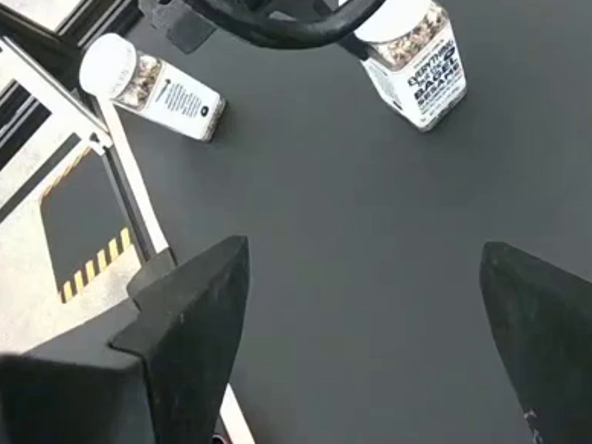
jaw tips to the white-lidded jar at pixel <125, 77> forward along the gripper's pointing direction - 245 mm.
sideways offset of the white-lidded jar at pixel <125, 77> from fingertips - 146 mm to the left.
